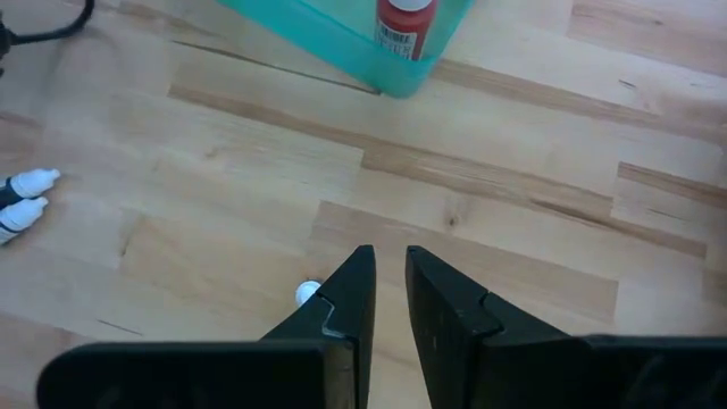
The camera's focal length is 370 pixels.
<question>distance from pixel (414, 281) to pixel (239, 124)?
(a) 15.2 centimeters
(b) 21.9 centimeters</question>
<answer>b</answer>
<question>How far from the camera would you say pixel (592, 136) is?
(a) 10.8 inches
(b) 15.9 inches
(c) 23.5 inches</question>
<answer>a</answer>
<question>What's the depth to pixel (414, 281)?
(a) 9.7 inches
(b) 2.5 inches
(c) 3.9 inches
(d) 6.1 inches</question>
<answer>c</answer>
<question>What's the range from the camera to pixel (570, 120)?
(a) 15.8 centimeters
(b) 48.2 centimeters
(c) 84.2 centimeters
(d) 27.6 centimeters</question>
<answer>d</answer>
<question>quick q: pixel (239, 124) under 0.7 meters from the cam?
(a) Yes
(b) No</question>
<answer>a</answer>
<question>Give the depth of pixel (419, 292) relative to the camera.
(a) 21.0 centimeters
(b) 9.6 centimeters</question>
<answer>b</answer>
